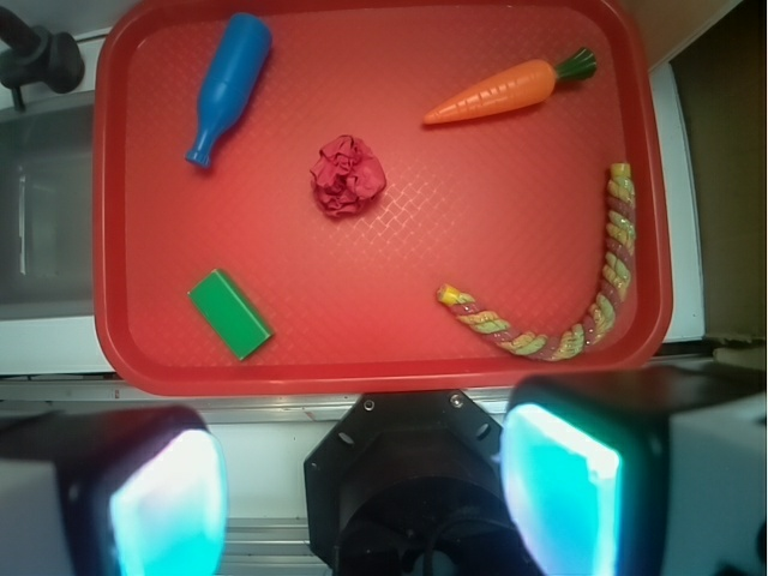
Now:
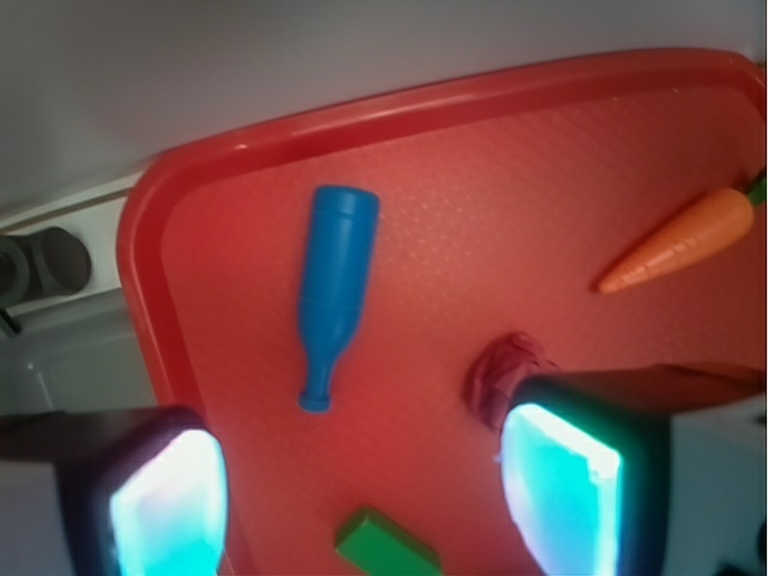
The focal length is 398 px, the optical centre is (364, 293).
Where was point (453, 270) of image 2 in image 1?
[321, 96]
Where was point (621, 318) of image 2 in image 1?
[445, 152]
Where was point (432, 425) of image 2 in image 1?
[286, 209]
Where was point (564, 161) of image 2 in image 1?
[413, 37]
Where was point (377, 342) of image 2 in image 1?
[257, 138]
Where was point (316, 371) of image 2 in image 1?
[202, 133]
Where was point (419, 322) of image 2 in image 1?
[290, 128]
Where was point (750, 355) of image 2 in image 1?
[569, 211]
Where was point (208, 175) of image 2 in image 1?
[173, 16]
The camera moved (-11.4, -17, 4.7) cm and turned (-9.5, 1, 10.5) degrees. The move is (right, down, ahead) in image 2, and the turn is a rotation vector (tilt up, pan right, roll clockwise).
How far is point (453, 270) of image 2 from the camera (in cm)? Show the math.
Same point in image 1: (321, 96)
Lens distortion: small
With the camera's turn undone = (321, 96) rotated by (9.5, -1, -10.5) degrees = (264, 19)
Disparity in y = 19 - 270 = -251 px
Pixels from centre = 19 - 293 = -274 px
Depth = (focal length * move down - pixels from centre * move ahead) / disparity = (398 * (-17) - (-274) * 4.7) / (-251) = (-6766 - (-1287.8)) / (-251) = -5478.2 / (-251) = 21.8 cm
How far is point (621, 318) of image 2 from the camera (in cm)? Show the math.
Same point in image 1: (445, 152)
Lens distortion: too large to triangulate
Depth ≈ 21.6 cm
